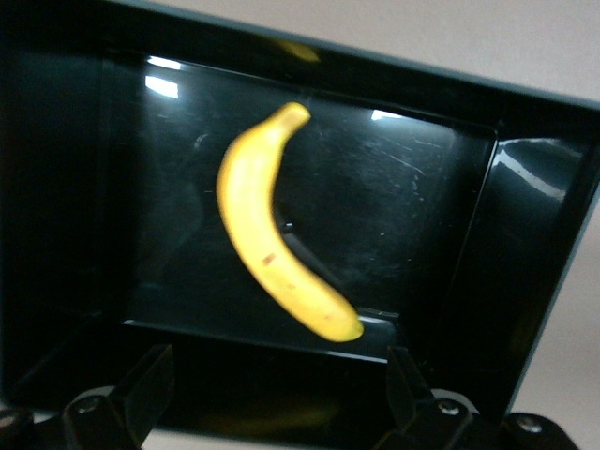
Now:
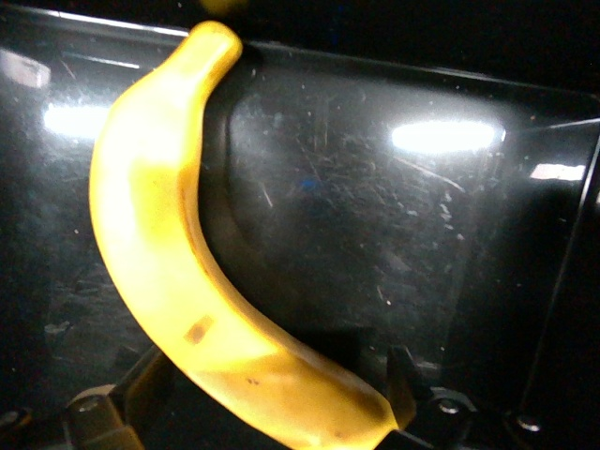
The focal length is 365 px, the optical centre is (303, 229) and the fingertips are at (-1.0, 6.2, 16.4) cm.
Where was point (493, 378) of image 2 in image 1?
[435, 276]
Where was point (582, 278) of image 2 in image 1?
[481, 222]
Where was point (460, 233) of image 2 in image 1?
[422, 197]
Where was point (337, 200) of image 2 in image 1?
[358, 177]
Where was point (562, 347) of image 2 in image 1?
[470, 257]
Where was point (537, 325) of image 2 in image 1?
[459, 247]
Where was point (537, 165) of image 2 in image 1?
[463, 162]
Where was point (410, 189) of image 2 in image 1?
[396, 173]
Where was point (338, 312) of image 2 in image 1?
[354, 239]
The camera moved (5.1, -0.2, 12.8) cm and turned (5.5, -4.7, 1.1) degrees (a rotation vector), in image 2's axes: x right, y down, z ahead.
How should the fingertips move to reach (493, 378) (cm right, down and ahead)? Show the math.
Match in image 1: (435, 276)
Lens distortion: small
Without the rotation = (435, 276) rotated by (-5.5, 4.7, -1.1) degrees = (474, 311)
Shift in y = 311 - 378 = -67 px
Pixels from centre = 311 - 229 = 82 px
Depth = (focal length * move down - pixels from centre * move ahead) / shift = (365 * (-0.2) - 82 * 12.8) / (-67) = (-73 - 1049.6) / (-67) = -1122.6 / (-67) = 16.8 cm
Right of the camera = (x - centre x) * depth / focal length = (493 - 303) * 16.8 / 365 = 8.7 cm
Down from the camera = (y - centre y) * depth / focal length = (378 - 229) * 16.8 / 365 = 6.9 cm
From the fingertips = (right, down, depth) - fingertips = (8.7, 6.9, 16.8) - (-1.0, 6.2, 16.4) = (9.7, 0.7, 0.4) cm
Between the fingers? no
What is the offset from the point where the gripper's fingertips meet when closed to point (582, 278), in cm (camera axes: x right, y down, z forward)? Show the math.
Match in image 1: (481, 222)
Lens distortion: small
Without the rotation = (481, 222) rotated by (-5.5, 4.7, -1.1) degrees = (520, 254)
Shift in x = 520 - 582 = -62 px
Pixels from centre = 520 - 303 = 217 px
Depth = (focal length * move right - pixels from centre * move ahead) / shift = (365 * 5.1 - 217 * 12.8) / (-62) = (1861.5 - 2777.6) / (-62) = -916.1 / (-62) = 14.8 cm
Right of the camera: about 11.5 cm
Down from the camera: about 2.1 cm
From the fingertips = (right, down, depth) - fingertips = (11.5, 2.1, 14.8) - (-1.0, 6.2, 16.4) = (12.5, -4.1, -1.6) cm
Between the fingers? no
